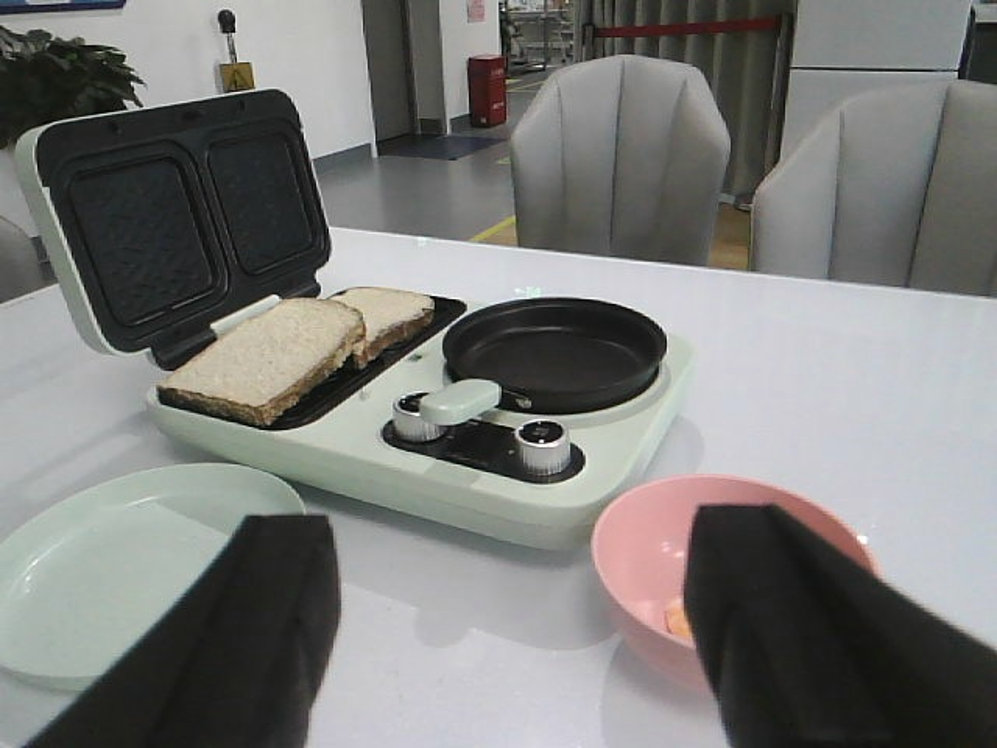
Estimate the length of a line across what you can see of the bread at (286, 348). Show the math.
Actual size: about 13.6 cm
Edges: (203, 412), (344, 305)
Apparent size = sqrt((344 - 203)^2 + (412 - 305)^2) = 177 px
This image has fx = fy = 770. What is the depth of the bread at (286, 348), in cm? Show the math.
Distance = focal length * actual size / apparent size = 770 * 13.6 / 177 = 59.2 cm
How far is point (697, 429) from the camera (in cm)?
59.1
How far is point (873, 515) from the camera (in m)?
0.493
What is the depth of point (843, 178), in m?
1.247
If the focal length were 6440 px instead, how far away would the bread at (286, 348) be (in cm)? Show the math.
Distance = focal length * actual size / apparent size = 6440 * 13.6 / 177 = 494.8 cm
